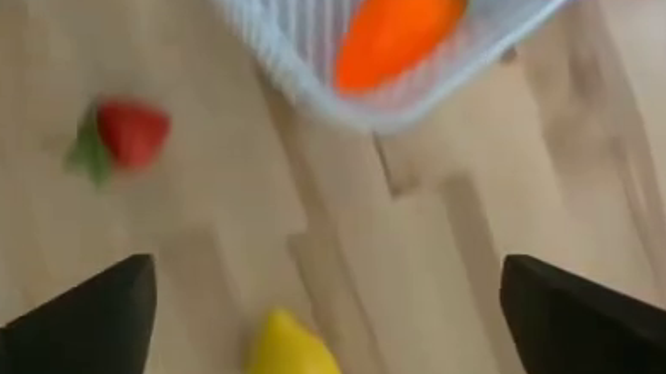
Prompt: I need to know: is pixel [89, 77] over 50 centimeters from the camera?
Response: Nope

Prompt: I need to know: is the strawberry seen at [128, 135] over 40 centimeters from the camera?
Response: Nope

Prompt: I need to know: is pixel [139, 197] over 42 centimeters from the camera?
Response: Nope

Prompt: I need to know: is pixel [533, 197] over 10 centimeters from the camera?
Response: Yep

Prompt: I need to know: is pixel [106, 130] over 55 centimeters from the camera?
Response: Nope

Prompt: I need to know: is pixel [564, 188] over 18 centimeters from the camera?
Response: Yep

